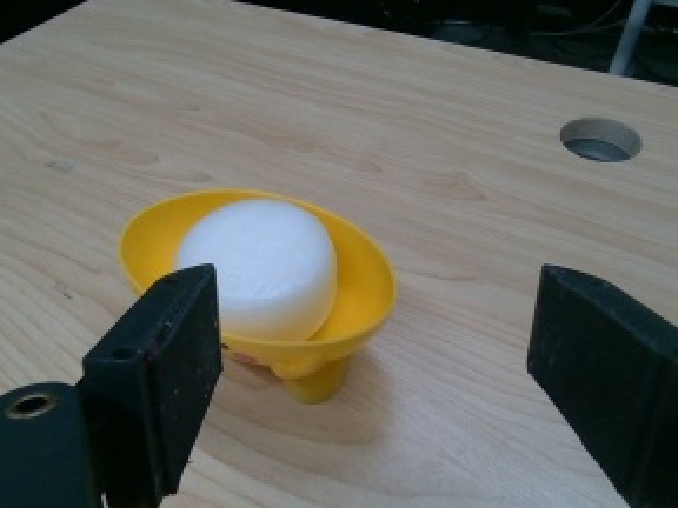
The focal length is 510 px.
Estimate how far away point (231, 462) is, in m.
0.213
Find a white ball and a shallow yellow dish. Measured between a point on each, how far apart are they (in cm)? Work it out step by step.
White ball: pixel (262, 241), depth ≈ 20.3 cm
Shallow yellow dish: pixel (307, 363), depth ≈ 19.2 cm
Gap in the image plane ≈ 5.0 cm
Depth gap = 20.3 - 19.2 = 1.1 cm
Straight-line distance = sqrt(gap in the image plane^2 + depth gap^2) = sqrt(5.0^2 + 1.1^2) = 5.1 cm
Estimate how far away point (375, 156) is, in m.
0.342
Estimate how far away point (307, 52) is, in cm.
44.5
